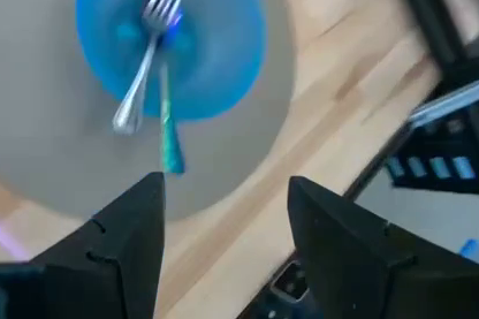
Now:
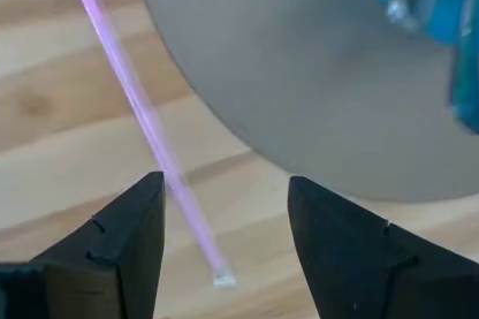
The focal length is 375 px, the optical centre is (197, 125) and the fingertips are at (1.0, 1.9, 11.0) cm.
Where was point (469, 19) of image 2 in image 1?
[166, 110]
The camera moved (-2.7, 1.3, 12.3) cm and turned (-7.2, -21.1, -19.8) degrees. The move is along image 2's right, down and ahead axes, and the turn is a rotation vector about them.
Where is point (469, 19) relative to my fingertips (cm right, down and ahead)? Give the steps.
In image 1: (166, 110)
Lens distortion: small
With the camera's turn undone = (166, 110) rotated by (7.2, 21.1, 19.8) degrees = (321, 76)
Parallax in x = 321 - 469 = -148 px
Pixels from centre = 321 - 197 = 124 px
Depth = (focal length · move right - pixels from centre · move ahead) / parallax = (375 · (-2.7) - 124 · 12.3) / (-148) = (-1012.5 - 1525.2) / (-148) = -2537.7 / (-148) = 17.1 cm
Right of the camera ≈ 12.5 cm
Down from the camera ≈ -5.0 cm
Offset = (right, down, depth) - fingertips = (12.5, -5.0, 17.1) - (1.0, 1.9, 11.0) = (11.5, -6.9, 6.1) cm
Between the fingers? no
